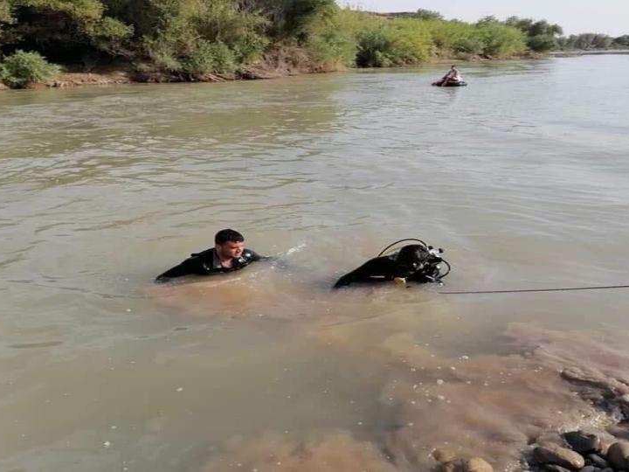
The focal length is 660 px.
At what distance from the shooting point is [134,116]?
20240 millimetres

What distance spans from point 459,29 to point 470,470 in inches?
2799

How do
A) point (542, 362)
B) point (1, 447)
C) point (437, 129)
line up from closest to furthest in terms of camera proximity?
point (1, 447), point (542, 362), point (437, 129)

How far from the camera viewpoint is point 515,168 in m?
11.9

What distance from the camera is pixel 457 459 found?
145 inches

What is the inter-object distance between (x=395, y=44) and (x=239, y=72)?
20785 millimetres

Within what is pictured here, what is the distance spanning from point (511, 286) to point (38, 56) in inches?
1191

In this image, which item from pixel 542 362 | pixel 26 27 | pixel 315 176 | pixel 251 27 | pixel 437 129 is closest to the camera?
pixel 542 362

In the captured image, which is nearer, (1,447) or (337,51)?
(1,447)

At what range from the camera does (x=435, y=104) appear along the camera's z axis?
23256 mm

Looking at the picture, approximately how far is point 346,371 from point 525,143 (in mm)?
11183

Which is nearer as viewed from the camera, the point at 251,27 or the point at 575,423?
the point at 575,423

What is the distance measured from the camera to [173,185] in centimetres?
1070

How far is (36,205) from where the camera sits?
940 centimetres

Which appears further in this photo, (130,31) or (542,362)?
(130,31)

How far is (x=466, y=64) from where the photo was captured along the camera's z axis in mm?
61813

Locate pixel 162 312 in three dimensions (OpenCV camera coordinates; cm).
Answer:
(-135, 68, 582)

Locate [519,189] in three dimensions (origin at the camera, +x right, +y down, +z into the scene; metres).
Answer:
(3.17, -0.72, 10.29)

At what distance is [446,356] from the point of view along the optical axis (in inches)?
195

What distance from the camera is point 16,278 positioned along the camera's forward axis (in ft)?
21.5

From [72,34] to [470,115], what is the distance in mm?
23775

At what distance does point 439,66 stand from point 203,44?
80.1ft

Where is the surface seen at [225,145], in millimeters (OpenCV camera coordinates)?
(-2004, -2040, 14767)
